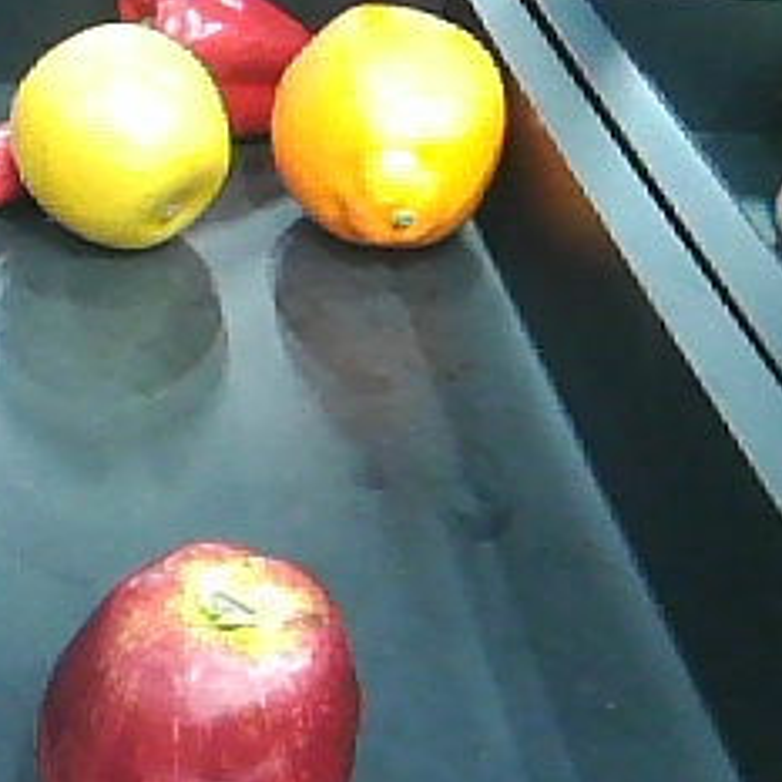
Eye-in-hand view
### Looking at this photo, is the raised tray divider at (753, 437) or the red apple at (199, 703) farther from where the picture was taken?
raised tray divider

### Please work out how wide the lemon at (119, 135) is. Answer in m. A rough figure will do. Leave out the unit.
0.08

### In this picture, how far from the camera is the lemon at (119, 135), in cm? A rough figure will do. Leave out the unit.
62

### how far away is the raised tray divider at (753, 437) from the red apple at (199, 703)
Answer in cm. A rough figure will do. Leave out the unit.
20

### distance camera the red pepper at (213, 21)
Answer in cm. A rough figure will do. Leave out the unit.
72

